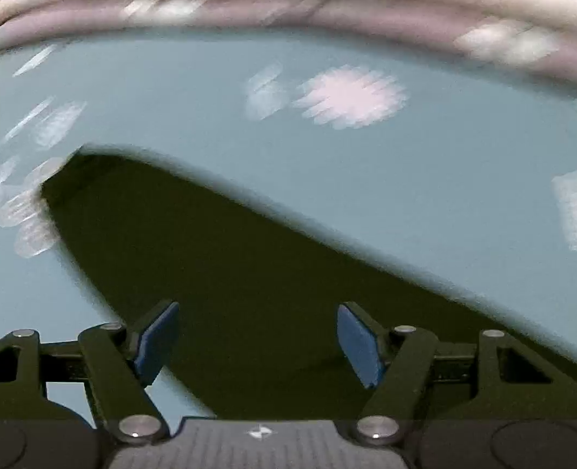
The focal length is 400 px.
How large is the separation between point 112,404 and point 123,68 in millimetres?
665

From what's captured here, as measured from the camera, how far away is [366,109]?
19.15 inches

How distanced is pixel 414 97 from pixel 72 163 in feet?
1.496

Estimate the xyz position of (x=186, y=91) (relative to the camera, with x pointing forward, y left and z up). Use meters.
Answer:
(0.532, 0.143, 0.203)

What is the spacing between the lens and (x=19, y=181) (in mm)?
437

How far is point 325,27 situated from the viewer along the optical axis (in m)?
0.645

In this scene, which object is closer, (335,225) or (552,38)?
(335,225)

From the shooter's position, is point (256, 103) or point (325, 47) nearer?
point (256, 103)

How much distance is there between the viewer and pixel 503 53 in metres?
0.571

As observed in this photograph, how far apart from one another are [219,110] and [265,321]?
0.301 metres

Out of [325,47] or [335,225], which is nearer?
[335,225]

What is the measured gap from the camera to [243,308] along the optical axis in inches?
12.67

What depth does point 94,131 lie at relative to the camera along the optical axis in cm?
48.8

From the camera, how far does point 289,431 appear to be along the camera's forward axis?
56 millimetres

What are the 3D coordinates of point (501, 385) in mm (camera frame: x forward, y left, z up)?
(66, -42, -30)

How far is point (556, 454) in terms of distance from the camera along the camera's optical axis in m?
0.043

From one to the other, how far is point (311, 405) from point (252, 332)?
75mm

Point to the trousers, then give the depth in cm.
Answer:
(220, 272), 34.3 cm
